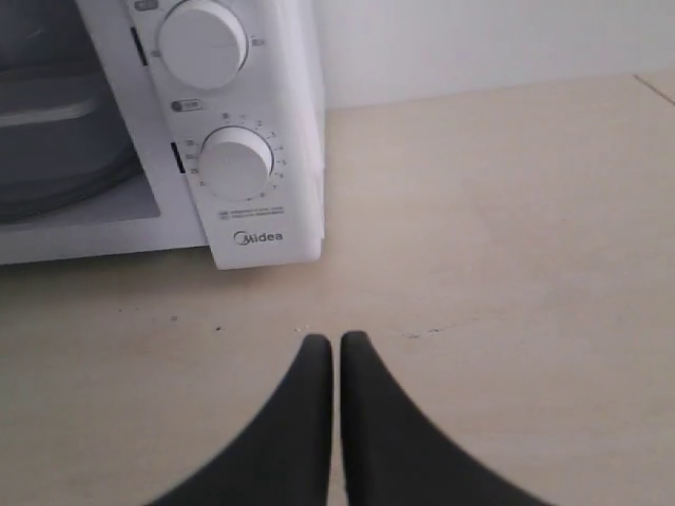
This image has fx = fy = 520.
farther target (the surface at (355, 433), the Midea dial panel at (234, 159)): the Midea dial panel at (234, 159)
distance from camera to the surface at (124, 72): 31 centimetres
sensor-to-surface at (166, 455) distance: 30 centimetres
